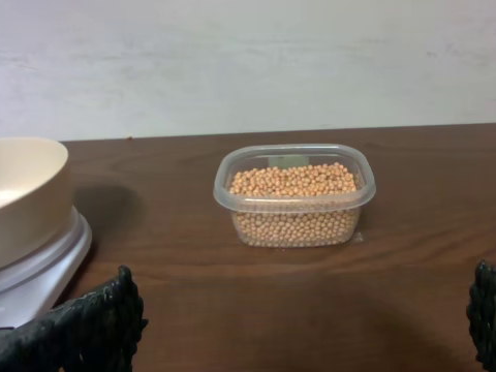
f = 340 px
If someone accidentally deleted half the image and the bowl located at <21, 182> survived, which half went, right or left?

right

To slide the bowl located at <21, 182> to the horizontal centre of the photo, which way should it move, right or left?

right

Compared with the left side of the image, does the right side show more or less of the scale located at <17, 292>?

less

